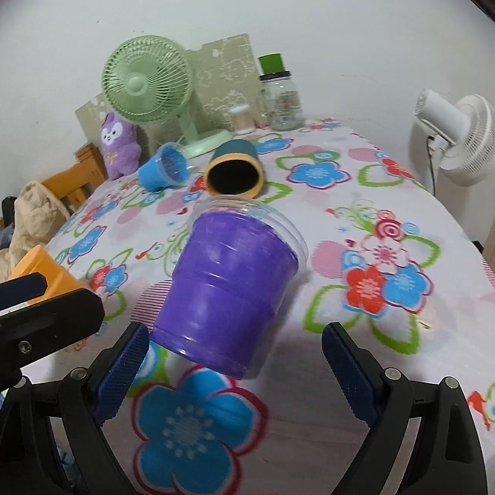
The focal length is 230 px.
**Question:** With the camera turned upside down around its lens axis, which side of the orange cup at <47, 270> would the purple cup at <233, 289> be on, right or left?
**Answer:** left

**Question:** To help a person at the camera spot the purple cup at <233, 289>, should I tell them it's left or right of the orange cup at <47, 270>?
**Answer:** right

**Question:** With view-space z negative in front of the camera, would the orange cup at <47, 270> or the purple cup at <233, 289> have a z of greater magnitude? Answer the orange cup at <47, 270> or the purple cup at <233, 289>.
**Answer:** the orange cup

